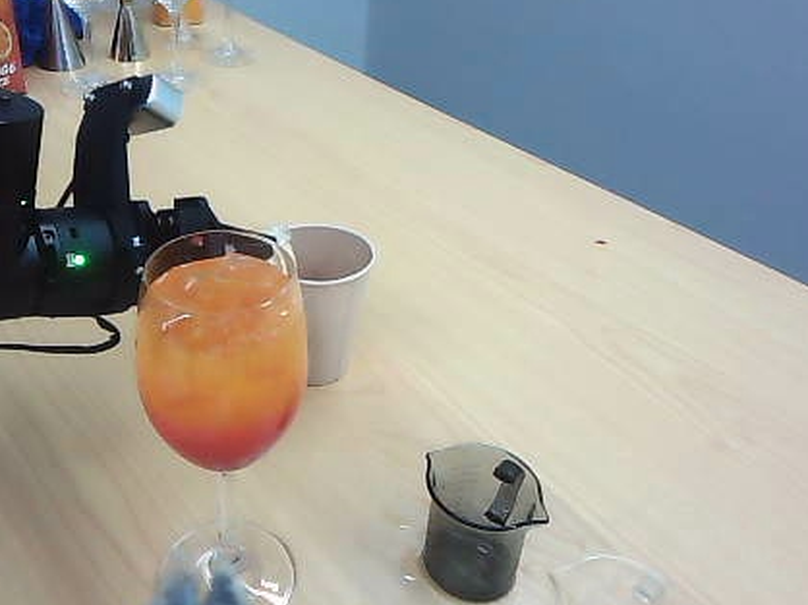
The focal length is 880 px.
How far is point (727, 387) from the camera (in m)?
0.61
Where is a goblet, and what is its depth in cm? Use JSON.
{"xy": [223, 370], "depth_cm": 35.9}
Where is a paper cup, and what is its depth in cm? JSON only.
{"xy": [325, 298], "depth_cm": 55.9}
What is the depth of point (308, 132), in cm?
96.0
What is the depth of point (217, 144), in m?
0.93
